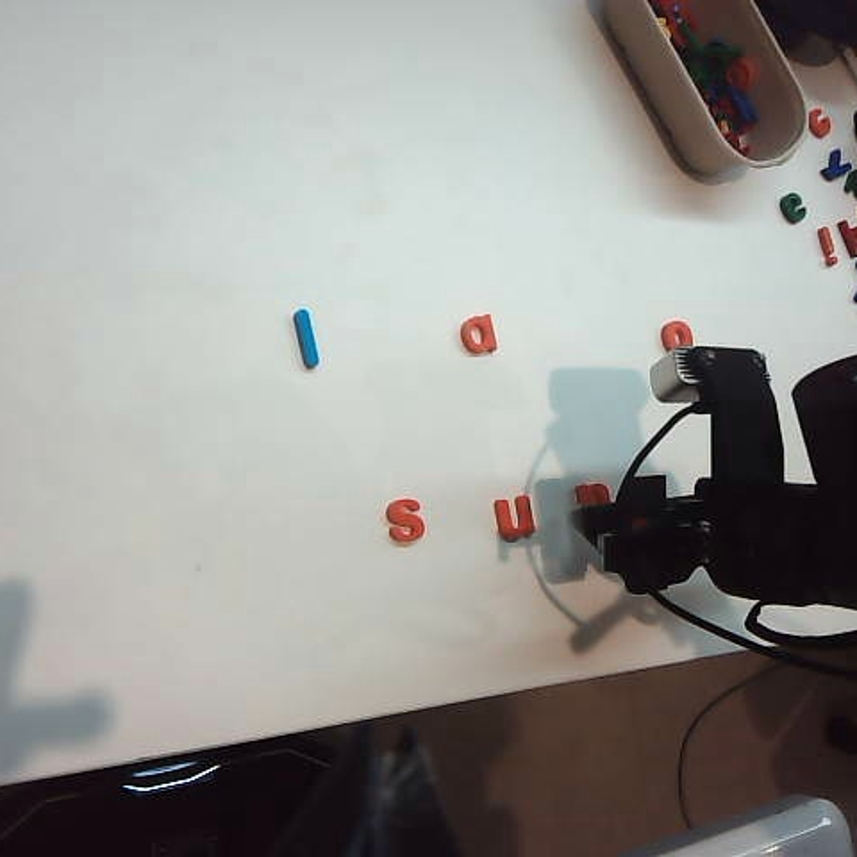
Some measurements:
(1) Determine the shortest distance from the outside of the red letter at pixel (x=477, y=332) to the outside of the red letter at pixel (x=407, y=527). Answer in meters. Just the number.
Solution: 0.099
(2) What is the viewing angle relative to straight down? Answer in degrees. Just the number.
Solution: 28
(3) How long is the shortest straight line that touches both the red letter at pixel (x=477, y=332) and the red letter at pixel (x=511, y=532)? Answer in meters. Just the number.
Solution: 0.089
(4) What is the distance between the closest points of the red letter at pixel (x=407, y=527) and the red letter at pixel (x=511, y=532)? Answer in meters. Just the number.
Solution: 0.048
